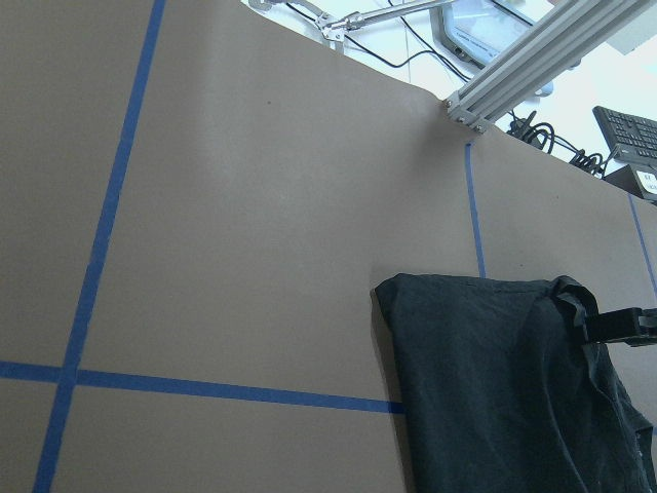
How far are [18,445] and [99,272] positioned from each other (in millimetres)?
117

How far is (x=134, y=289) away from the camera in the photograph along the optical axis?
349mm

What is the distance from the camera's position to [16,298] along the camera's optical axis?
1.013 ft

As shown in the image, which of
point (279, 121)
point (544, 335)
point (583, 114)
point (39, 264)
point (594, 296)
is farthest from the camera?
point (583, 114)

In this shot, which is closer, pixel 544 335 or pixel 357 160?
pixel 357 160

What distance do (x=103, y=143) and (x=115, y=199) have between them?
50mm

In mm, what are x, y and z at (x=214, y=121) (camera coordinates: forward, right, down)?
(440, -106, -117)

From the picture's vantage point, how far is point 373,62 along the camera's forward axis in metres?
0.773

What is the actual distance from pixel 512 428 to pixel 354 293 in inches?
8.51

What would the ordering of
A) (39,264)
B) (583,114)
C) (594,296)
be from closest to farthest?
1. (39,264)
2. (594,296)
3. (583,114)

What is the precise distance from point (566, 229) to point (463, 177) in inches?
7.79

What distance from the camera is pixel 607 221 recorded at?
2.482 feet

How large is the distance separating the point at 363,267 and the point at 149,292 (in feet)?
0.663

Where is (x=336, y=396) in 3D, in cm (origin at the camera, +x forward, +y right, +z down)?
(39.9, 0.6, 12.3)

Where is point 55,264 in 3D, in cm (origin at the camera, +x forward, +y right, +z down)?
(32.8, -18.8, 1.0)

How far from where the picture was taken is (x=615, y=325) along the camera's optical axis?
0.545 meters

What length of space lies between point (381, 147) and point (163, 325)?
31.7 cm

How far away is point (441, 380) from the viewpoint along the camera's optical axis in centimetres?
44.3

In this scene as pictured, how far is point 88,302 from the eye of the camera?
1.080 ft

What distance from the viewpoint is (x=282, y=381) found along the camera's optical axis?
38.0 centimetres

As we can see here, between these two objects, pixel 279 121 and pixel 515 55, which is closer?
pixel 279 121

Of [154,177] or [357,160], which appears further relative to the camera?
[357,160]

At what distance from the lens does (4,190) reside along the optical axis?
32.8 centimetres
